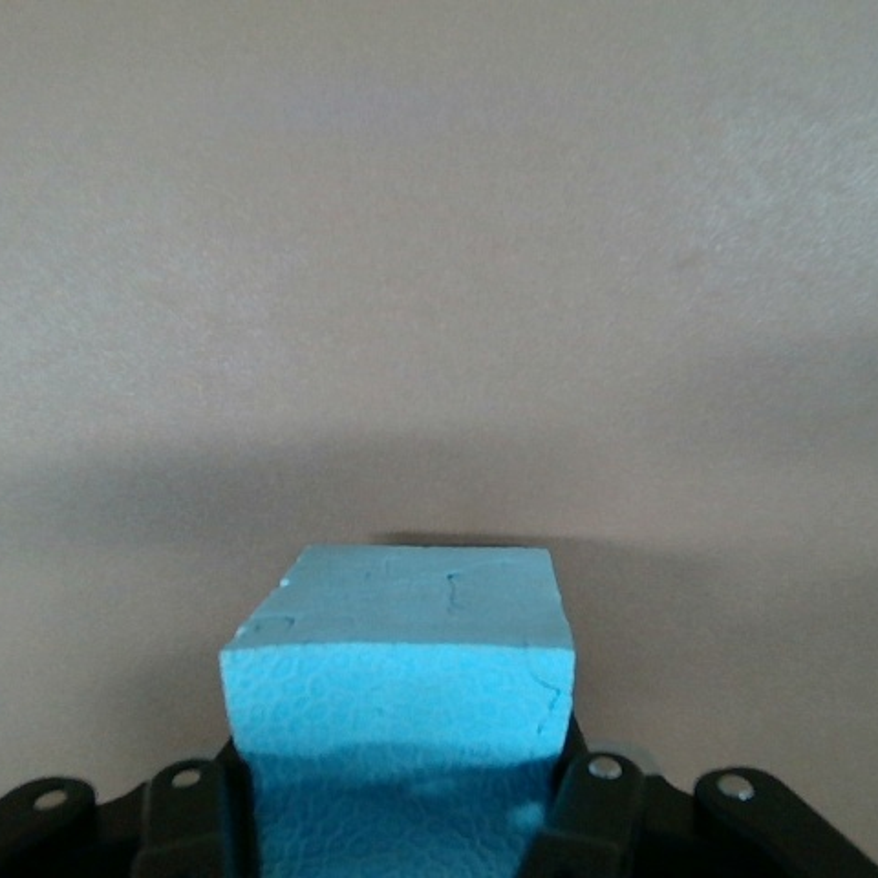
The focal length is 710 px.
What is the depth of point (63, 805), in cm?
10.3
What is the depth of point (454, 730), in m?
0.112
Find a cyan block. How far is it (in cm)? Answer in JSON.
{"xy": [399, 677], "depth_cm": 11.0}
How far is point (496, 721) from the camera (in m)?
0.112
